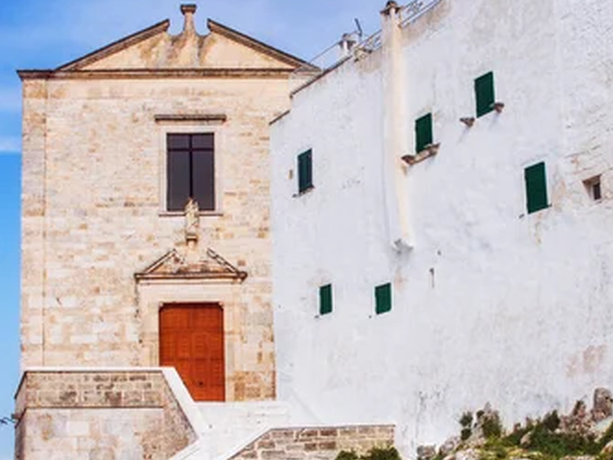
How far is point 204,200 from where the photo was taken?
29922 mm

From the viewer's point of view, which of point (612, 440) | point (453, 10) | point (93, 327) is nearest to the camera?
point (612, 440)

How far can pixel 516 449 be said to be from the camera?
1860cm

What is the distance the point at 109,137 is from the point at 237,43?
4.00 meters

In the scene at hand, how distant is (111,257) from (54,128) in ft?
11.4

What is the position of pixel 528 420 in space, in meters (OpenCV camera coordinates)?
(3.61, 3.08, 19.69)

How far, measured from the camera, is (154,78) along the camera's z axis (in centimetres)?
3033

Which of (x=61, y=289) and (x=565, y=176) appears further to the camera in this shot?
(x=61, y=289)

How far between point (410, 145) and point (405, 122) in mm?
473

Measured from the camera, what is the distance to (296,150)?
2734cm

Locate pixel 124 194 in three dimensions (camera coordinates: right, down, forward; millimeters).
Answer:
(-4330, -830, 29668)

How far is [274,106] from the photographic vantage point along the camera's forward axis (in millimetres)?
30306

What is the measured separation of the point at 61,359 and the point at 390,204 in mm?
9556

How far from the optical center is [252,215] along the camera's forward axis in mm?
29750

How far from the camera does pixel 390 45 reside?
24.0m

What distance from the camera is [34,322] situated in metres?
28.8

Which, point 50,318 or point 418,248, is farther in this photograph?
point 50,318

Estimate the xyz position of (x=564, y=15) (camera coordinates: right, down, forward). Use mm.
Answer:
(4148, -3450, 19767)

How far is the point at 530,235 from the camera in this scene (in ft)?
65.8

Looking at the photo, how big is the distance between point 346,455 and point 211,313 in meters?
8.03

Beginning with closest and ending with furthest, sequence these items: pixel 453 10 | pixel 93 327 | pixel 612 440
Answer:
pixel 612 440
pixel 453 10
pixel 93 327

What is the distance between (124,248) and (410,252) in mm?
8834
